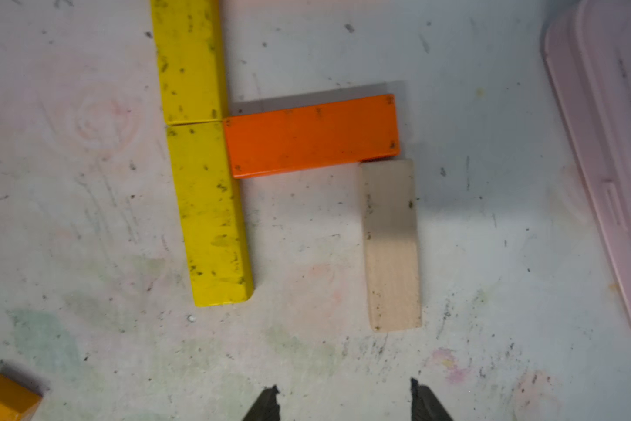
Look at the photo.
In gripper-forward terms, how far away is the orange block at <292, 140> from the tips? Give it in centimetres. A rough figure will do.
Close to 9 centimetres.
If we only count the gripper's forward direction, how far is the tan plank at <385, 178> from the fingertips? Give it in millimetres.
Still 90 millimetres.
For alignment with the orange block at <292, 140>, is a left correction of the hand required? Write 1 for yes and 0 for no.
1
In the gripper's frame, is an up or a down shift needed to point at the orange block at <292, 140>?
Move up.
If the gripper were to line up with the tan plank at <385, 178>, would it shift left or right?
Right, as far as I can tell.
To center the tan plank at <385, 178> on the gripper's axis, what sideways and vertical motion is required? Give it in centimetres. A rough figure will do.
The gripper should go 2 centimetres right and 4 centimetres up.
